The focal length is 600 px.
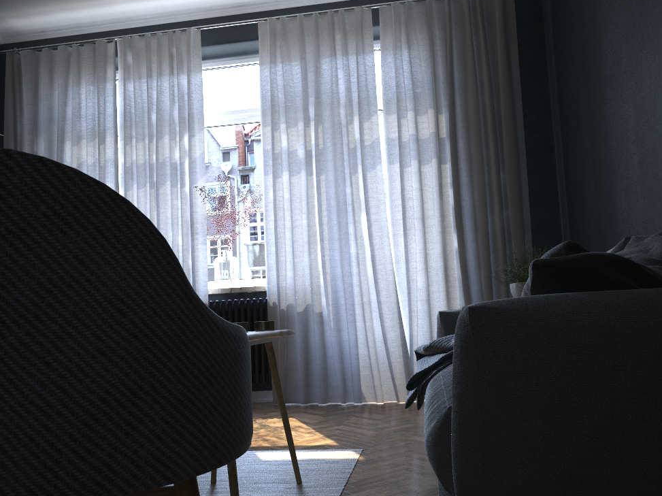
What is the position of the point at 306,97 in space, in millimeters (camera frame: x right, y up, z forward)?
(-174, 1068, 4311)

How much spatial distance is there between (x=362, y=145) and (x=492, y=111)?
91cm

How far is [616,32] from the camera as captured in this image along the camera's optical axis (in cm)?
281

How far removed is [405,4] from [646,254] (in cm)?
337

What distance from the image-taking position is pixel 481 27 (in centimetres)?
416

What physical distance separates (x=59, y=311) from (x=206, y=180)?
4.15 meters

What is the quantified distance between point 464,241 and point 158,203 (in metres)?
2.20

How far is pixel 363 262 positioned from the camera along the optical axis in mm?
4087

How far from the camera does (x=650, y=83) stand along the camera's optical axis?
243 centimetres

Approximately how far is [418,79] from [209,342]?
3.61 meters

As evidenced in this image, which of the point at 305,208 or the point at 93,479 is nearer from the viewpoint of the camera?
the point at 93,479

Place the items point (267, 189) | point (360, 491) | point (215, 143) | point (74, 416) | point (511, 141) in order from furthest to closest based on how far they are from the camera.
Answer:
point (215, 143)
point (267, 189)
point (511, 141)
point (360, 491)
point (74, 416)

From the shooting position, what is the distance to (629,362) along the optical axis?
0.79 m

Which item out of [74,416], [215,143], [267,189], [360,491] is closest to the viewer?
[74,416]

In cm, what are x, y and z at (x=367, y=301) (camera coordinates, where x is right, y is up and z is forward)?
(24, -36, 405)

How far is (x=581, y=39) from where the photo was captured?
11.2ft

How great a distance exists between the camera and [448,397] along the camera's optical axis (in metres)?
1.51

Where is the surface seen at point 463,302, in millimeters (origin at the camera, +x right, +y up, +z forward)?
(890, -365, 4028)

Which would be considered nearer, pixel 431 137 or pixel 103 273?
pixel 103 273

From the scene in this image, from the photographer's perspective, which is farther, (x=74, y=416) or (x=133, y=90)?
(x=133, y=90)

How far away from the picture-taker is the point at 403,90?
420 centimetres

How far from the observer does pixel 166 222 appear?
4.41 m

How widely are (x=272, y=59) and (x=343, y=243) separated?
4.74ft
